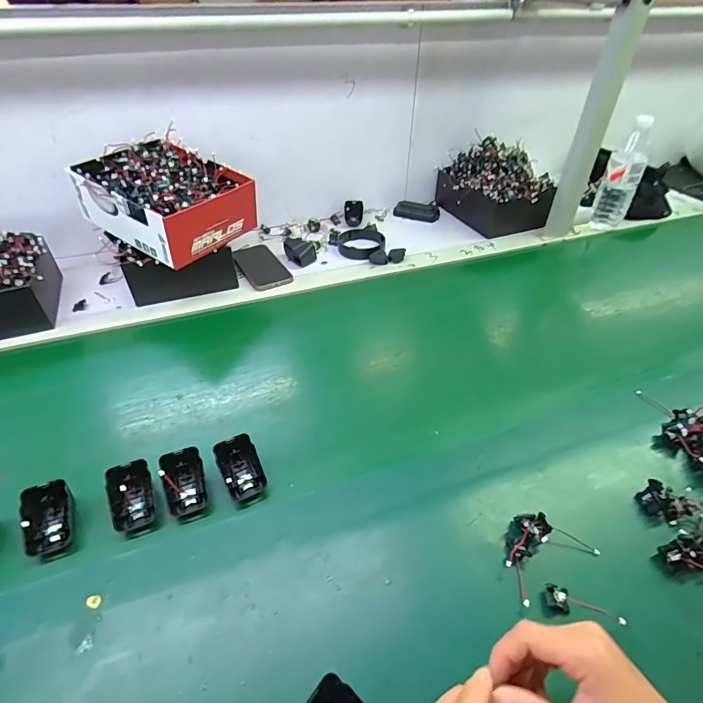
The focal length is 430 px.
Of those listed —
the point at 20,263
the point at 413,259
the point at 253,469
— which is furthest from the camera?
the point at 413,259

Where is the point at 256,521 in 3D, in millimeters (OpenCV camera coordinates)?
(-102, 182, 461)

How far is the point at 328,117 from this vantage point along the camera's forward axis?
901 mm

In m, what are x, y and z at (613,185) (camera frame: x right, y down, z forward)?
(0.586, -0.371, 0.961)

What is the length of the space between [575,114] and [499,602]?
90.7 centimetres

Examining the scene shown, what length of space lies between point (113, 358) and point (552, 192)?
0.97 m

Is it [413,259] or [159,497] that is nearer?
[159,497]

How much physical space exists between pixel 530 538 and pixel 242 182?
2.207ft

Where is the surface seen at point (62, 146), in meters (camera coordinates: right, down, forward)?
(-0.513, -0.363, 0.762)

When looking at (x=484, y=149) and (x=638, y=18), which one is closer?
(x=638, y=18)

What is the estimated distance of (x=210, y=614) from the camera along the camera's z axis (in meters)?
0.40

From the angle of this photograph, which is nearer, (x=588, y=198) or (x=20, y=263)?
(x=20, y=263)

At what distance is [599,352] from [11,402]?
1.10 metres

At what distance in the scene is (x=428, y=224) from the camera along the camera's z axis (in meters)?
1.02

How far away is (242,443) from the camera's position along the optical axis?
1.645 ft

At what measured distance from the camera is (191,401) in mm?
595

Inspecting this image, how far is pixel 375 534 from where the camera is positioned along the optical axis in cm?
45.3

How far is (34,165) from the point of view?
2.511 ft

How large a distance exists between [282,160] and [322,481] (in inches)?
27.78

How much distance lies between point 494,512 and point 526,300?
702mm

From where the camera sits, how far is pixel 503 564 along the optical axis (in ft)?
1.39

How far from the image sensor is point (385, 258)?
0.87 m

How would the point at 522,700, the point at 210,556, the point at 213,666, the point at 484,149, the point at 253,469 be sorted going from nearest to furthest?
the point at 522,700
the point at 213,666
the point at 210,556
the point at 253,469
the point at 484,149
